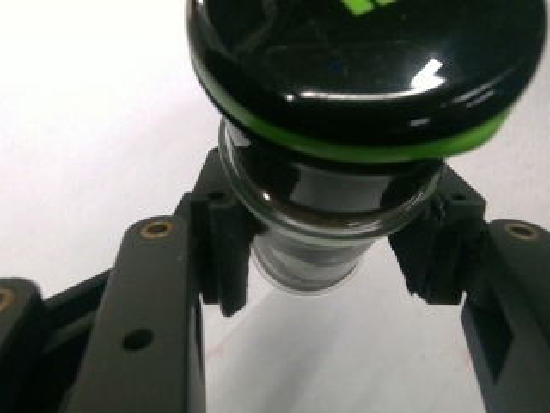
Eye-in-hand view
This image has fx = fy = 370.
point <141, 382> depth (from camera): 1.7 in
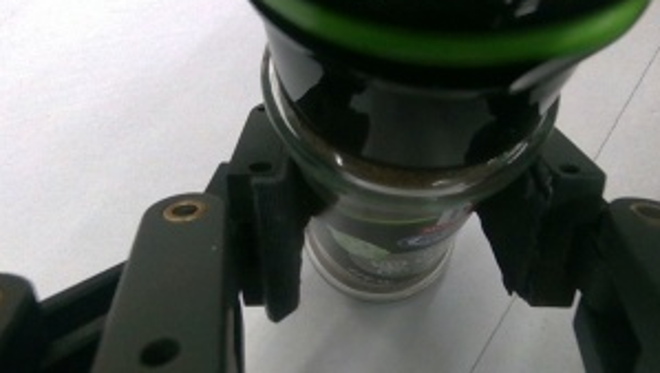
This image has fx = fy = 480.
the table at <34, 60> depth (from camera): 6.7 in
